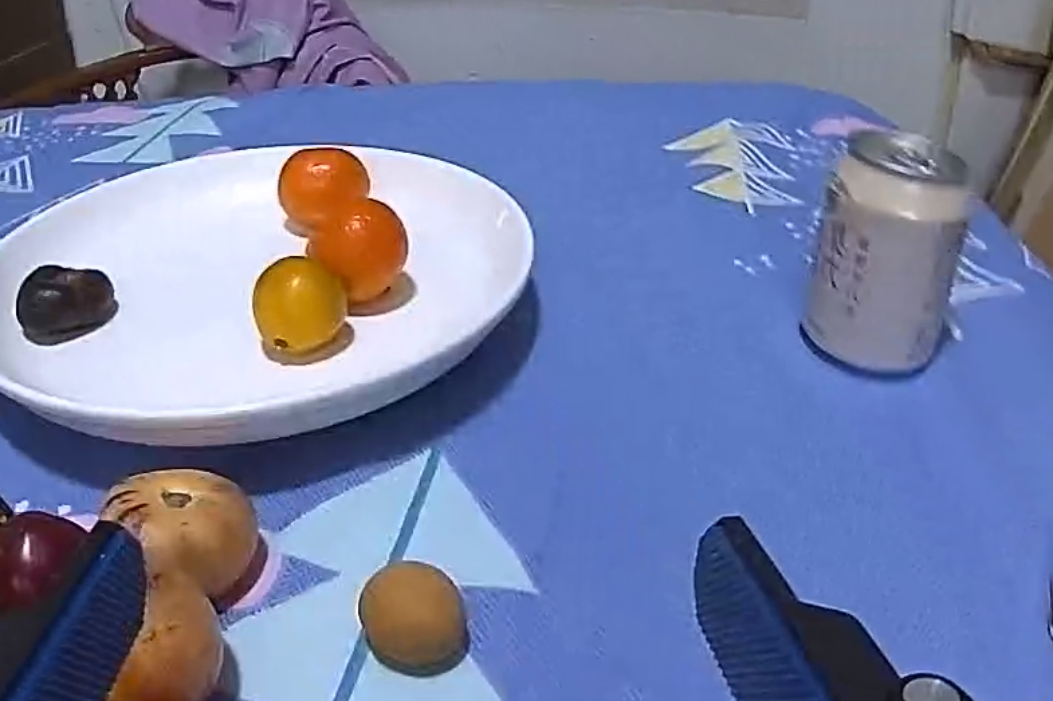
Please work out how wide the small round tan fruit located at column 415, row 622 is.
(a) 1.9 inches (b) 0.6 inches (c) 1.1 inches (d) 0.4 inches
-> (c)
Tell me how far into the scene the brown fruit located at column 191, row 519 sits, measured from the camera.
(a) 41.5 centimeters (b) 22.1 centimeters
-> (b)
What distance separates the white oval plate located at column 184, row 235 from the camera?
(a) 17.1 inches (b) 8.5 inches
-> (a)
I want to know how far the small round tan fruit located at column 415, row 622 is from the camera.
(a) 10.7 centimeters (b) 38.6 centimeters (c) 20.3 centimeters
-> (c)
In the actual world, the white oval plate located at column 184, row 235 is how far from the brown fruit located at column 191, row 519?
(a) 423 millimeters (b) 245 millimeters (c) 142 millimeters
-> (b)
